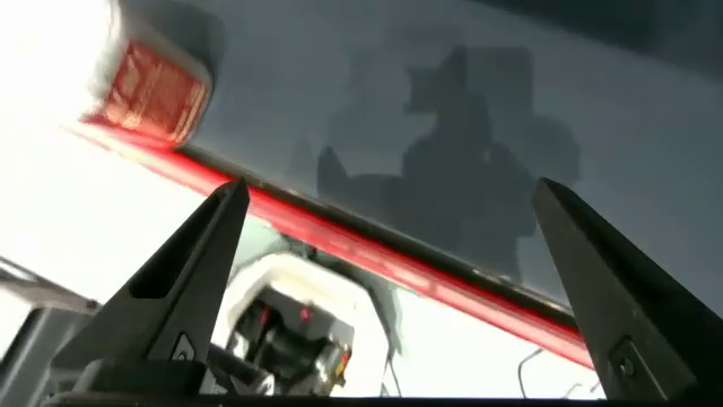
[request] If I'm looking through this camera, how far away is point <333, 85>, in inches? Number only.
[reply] 8.2
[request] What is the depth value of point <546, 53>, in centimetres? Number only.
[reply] 19.0
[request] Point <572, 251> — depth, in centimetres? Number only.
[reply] 10.1
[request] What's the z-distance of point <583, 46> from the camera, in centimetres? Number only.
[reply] 18.7
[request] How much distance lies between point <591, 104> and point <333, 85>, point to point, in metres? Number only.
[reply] 0.133
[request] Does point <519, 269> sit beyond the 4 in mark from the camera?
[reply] yes
